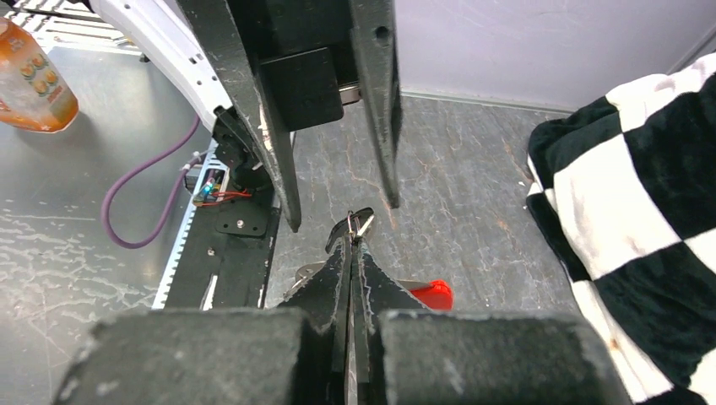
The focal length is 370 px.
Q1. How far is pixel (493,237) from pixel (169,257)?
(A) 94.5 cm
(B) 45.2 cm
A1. (B)

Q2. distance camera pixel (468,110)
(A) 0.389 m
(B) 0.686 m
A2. (B)

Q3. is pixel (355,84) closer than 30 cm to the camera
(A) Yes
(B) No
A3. (A)

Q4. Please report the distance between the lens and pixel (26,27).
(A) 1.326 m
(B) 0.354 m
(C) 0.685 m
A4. (C)

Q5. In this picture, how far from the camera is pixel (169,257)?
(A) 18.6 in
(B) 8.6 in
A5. (A)

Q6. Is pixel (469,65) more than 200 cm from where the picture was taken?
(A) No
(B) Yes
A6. (A)

